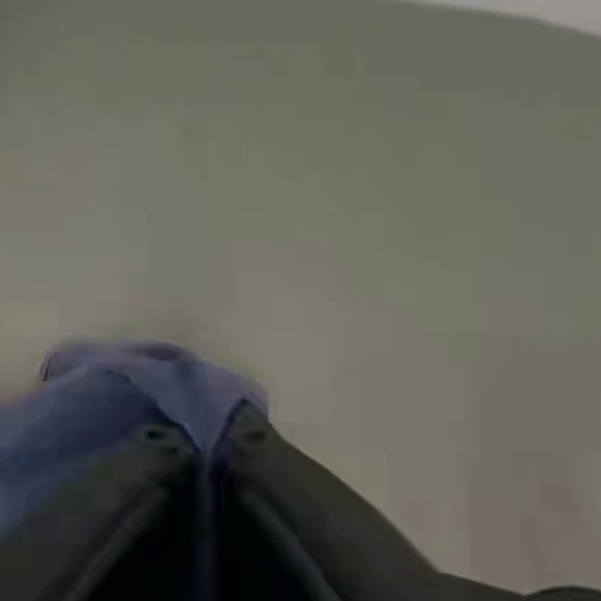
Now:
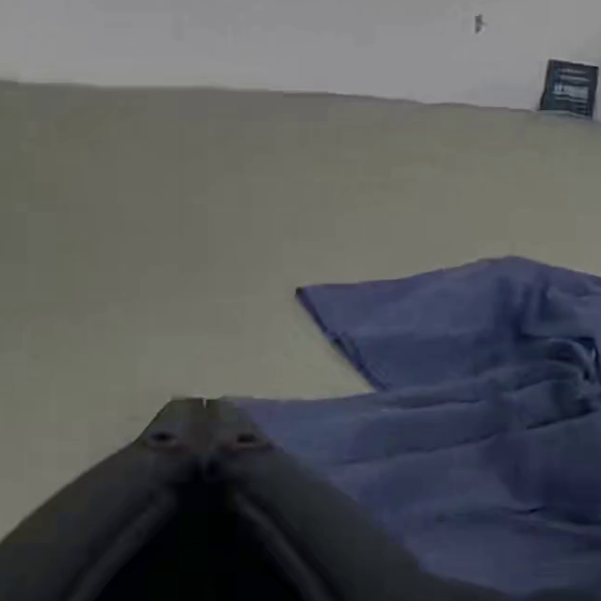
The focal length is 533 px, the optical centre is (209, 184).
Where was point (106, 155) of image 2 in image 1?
[289, 88]
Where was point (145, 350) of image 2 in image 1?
[410, 380]
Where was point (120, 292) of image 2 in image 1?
[367, 299]
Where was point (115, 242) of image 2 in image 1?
[339, 222]
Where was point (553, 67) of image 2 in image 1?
out of view
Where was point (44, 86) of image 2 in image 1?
out of view
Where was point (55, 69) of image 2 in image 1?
out of view
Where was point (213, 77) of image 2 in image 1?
out of view
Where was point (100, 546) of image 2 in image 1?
on the gripper
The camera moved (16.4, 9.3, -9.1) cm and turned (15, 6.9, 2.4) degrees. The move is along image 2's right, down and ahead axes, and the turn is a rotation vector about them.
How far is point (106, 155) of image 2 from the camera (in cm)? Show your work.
Match in image 1: (289, 88)
Lens distortion: small
With the camera's turn undone = (289, 88) rotated by (-15, -6.9, -2.4) degrees = (222, 227)
Shift in x = 222 − 106 = 116 px
Pixels from centre = 222 − 209 = 13 px
Depth = (focal length × move right − pixels from centre × move ahead) ÷ shift = (533 × 16.4 − 13 × (-9.1)) ÷ 116 = (8741.2 − (-118.3)) ÷ 116 = 8859.5 ÷ 116 = 76.4 cm
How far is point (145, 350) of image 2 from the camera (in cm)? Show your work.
Match in image 1: (410, 380)
Lens distortion: too large to triangulate
Depth by eye ≈ 41.2 cm
